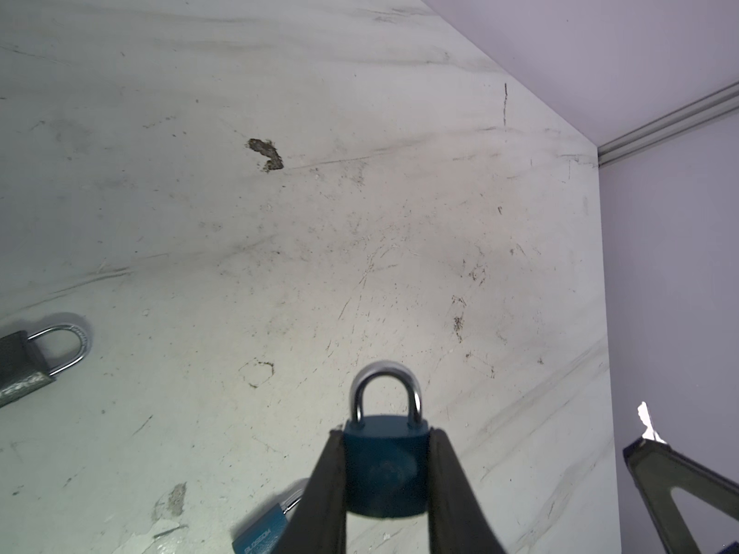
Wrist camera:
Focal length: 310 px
> Between the surface at (588, 301) and the surface at (278, 401), which is further from where the shot was taken?
The surface at (588, 301)
> Between the surface at (338, 489) and the surface at (697, 304), which is further from where the shot was taken?
The surface at (697, 304)
> Between the surface at (154, 164) and the surface at (85, 534), which is further from where the shot was taken?
The surface at (154, 164)
> How far does the camera sit from the surface at (137, 494)?
Roughly 205 mm
> I need the actual distance from the surface at (85, 534) to the surface at (338, 489), not the on-screen one.
Roughly 220 mm
